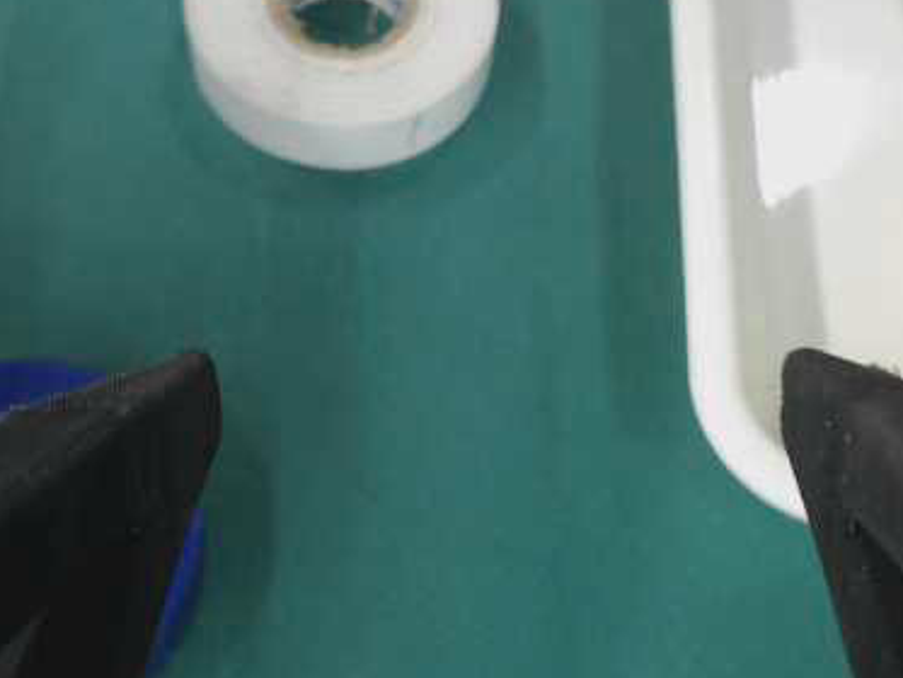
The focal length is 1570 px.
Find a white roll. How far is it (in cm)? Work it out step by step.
Location: (352, 102)
Opposite edges: (187, 24), (497, 24)
Size in pixels = 497 - 187 = 310 px
Actual size ≈ 7.4 cm
Depth = focal length * actual size / size in pixels = 1570 * 7.4 / 310 = 37.5 cm
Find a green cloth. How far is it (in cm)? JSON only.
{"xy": [502, 616], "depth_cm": 32.8}
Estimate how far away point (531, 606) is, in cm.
33.0
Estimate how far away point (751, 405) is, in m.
0.319
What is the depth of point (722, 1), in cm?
38.1
